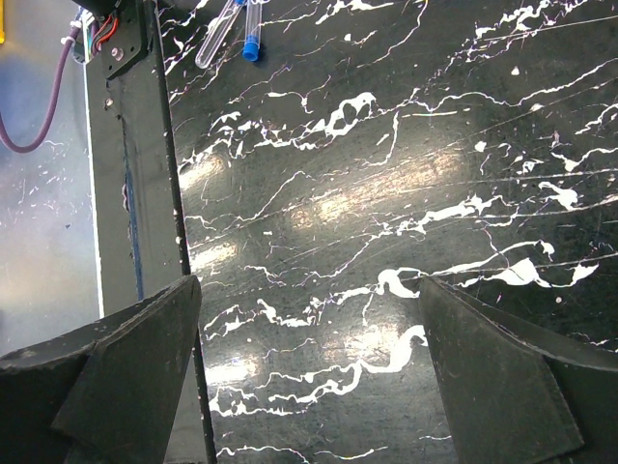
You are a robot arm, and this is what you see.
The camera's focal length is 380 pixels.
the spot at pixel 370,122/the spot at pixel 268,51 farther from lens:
the spot at pixel 268,51
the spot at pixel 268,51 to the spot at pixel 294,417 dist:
299 mm
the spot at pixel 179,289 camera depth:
128 mm
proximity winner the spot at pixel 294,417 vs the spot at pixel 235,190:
the spot at pixel 294,417
